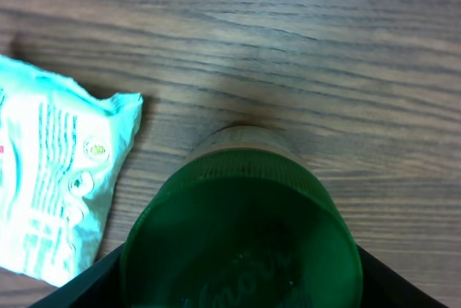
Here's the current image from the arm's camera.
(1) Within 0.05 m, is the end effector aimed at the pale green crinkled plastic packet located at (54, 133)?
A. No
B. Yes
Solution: A
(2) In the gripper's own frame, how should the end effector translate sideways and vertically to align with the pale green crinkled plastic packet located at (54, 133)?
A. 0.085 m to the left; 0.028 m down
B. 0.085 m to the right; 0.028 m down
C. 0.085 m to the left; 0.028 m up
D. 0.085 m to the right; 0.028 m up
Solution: C
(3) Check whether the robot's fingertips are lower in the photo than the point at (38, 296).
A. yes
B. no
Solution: B
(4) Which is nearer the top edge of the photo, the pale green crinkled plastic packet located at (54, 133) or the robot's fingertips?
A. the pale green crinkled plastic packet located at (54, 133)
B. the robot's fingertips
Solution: A
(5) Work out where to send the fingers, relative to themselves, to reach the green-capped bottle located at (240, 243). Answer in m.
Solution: 0.001 m to the left; 0.019 m up; 0.015 m back
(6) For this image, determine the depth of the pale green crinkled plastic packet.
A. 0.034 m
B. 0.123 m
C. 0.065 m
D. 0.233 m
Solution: B
